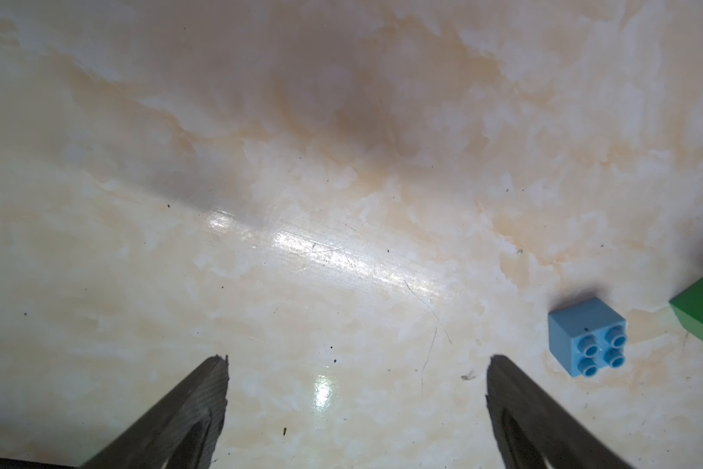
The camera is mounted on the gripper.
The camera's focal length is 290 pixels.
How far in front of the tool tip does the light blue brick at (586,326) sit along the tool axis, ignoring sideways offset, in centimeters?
5.6 cm
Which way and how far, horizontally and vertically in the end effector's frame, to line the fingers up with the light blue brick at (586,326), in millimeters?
132 mm to the right; 39 mm down
